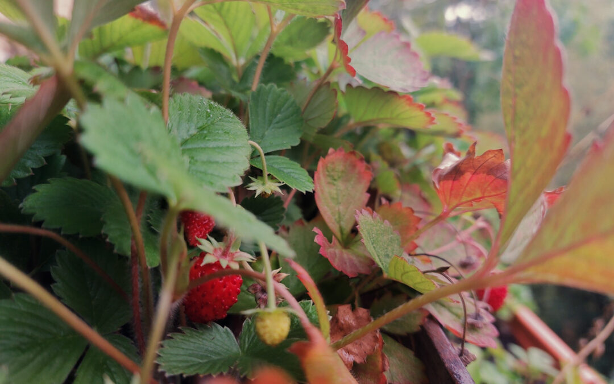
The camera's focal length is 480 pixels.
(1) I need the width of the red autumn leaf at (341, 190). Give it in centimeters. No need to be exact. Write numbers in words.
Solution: two centimetres
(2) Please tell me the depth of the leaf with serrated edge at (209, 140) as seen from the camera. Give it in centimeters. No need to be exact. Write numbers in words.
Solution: thirteen centimetres
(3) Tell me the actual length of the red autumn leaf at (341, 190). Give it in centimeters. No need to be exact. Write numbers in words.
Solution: three centimetres
